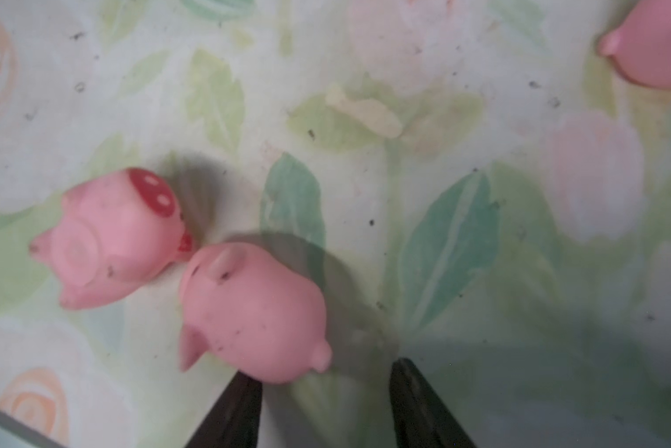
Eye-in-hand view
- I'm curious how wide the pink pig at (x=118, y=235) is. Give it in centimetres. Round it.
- approx. 4 cm
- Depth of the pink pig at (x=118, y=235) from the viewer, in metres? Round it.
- approx. 0.08 m
